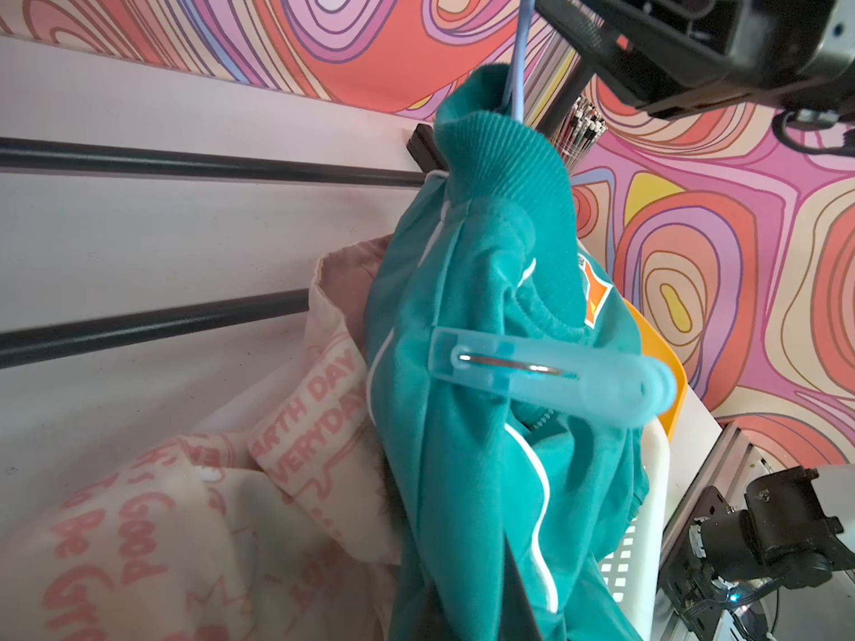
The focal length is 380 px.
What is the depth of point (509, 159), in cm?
12.1
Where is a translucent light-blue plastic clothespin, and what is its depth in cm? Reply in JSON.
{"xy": [472, 355], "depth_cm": 9.0}
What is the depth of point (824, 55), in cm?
12.7
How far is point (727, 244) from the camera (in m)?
0.635
